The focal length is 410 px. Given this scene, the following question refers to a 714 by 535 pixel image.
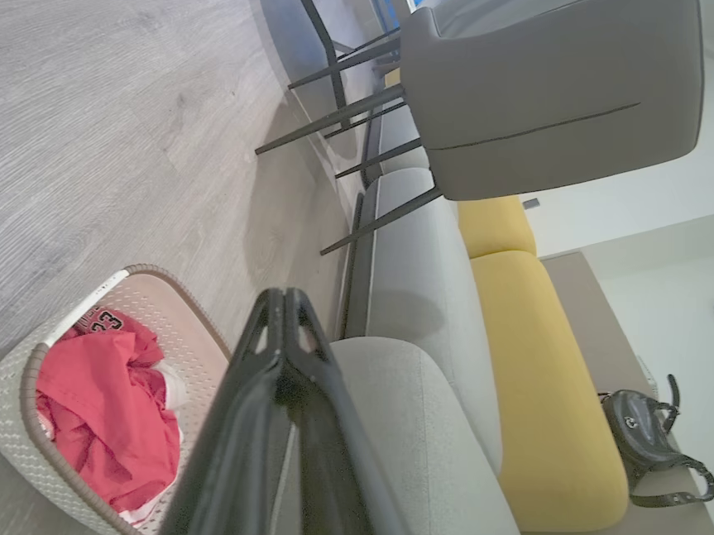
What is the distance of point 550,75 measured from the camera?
0.861 meters

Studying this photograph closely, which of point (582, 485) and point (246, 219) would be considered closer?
point (246, 219)

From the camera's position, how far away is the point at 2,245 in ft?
1.359

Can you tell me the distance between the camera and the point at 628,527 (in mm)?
1488

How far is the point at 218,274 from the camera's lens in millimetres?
784

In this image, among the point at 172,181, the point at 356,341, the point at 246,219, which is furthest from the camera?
the point at 246,219

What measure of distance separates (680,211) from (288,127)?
2232 millimetres

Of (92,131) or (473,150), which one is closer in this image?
(92,131)

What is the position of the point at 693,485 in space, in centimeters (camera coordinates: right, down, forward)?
(116.4, 75.9, 155.8)

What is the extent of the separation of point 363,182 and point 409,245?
2.204 feet

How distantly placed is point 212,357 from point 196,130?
53.5 centimetres

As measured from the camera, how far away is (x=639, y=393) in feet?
5.902

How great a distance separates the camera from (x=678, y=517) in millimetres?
1470

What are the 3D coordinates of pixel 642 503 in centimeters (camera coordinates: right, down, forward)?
(97.0, 81.0, 152.7)

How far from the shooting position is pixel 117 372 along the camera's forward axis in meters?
0.432

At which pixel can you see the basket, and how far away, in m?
(14, 427), 0.314 m

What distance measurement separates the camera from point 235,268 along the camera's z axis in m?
0.836

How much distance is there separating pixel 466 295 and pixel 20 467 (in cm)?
128.4
